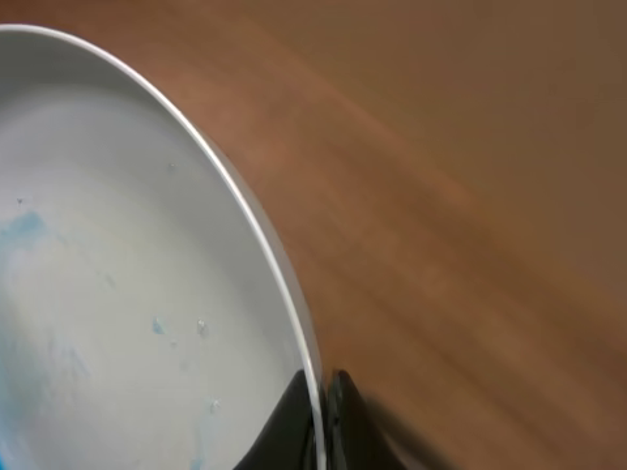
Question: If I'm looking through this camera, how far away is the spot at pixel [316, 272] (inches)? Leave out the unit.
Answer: 16.4

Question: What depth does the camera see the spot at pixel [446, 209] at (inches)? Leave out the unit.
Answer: 20.9

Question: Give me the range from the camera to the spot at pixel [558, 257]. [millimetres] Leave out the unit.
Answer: 513

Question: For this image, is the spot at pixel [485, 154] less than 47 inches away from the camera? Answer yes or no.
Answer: Yes

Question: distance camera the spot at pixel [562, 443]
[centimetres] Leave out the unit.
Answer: 40.5

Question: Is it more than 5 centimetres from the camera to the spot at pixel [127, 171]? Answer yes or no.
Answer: Yes

